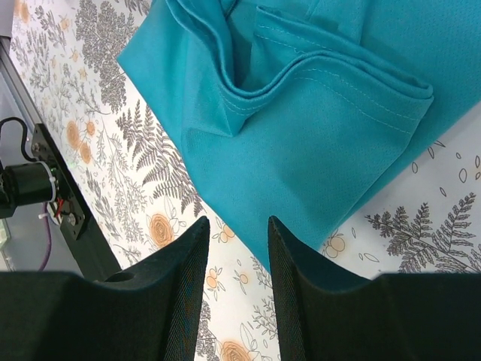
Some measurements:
In this image, the teal shirt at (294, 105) sits on the gripper's right.
The approach depth from the fingertips to the teal shirt is about 7.1 cm.
